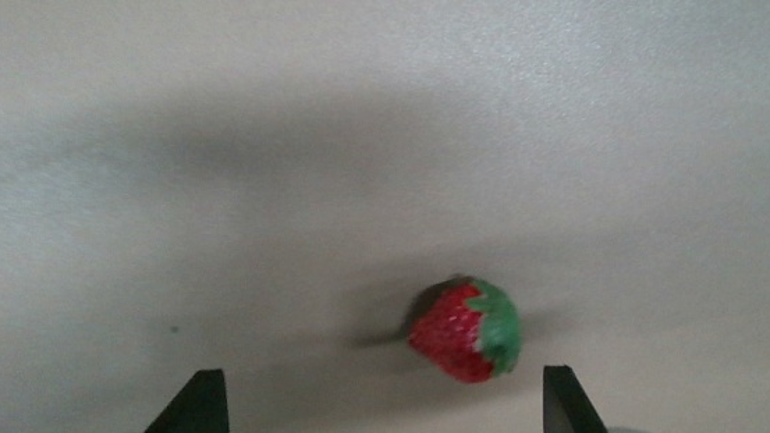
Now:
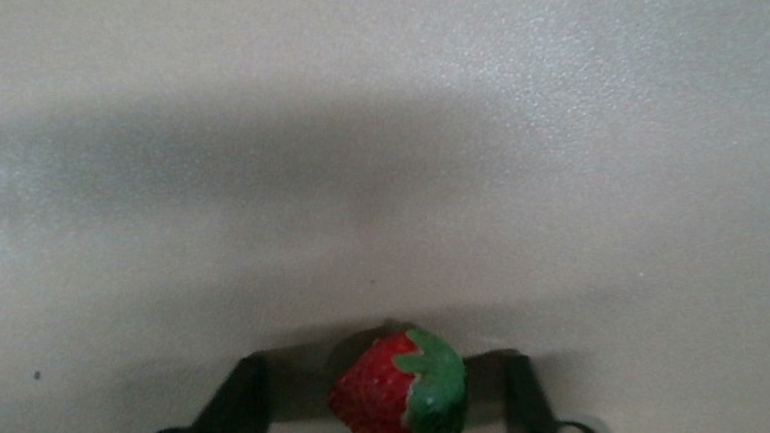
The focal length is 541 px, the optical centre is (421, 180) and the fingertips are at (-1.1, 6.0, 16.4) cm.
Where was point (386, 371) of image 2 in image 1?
[459, 311]
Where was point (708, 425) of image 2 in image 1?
[705, 346]
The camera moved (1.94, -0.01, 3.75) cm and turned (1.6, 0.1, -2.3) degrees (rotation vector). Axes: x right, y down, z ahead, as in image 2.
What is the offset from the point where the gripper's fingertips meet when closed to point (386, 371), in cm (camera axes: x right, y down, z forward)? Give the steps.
Match in image 1: (459, 311)
Lens distortion: small
With the camera's turn undone = (459, 311) rotated by (-1.6, -0.1, 2.3) degrees = (453, 329)
Disparity in x = 453 - 386 = 67 px
Pixels from centre = 453 - 421 = 32 px
Depth = (focal length × move right - pixels from centre × move ahead) / disparity = (541 × 1.94 - 32 × 3.75) / 67 = (1049.54 - 120) / 67 = 929.54 / 67 = 13.9 cm
Right of the camera = (x - centre x) × depth / focal length = (386 - 421) × 13.9 / 541 = -0.9 cm
Down from the camera = (y - centre y) × depth / focal length = (371 - 180) × 13.9 / 541 = 4.9 cm
Offset = (right, down, depth) - fingertips = (-0.9, 4.9, 13.9) - (-1.1, 6.0, 16.4) = (0.2, -1.1, -2.5) cm
If I closed now, would that point be between the fingertips? maybe
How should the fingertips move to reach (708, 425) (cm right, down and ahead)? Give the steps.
Match in image 1: (705, 346)
Lens distortion: small
With the camera's turn undone = (705, 346) rotated by (-1.6, -0.1, 2.3) degrees = (699, 374)
Disparity in y = 374 - 425 = -51 px
Pixels from centre = 374 - 180 = 194 px
Depth = (focal length × move down - pixels from centre × move ahead) / disparity = (541 × (-0.01) - 194 × 3.75) / (-51) = (-5.41 - 727.5) / (-51) = -732.91 / (-51) = 14.4 cm
Right of the camera = (x - centre x) × depth / focal length = (708 - 421) × 14.4 / 541 = 7.6 cm
Down from the camera = (y - centre y) × depth / focal length = (425 - 180) × 14.4 / 541 = 6.5 cm
Offset = (right, down, depth) - fingertips = (7.6, 6.5, 14.4) - (-1.1, 6.0, 16.4) = (8.7, 0.5, -2.0) cm
If I closed now, would that point be between the fingertips? no
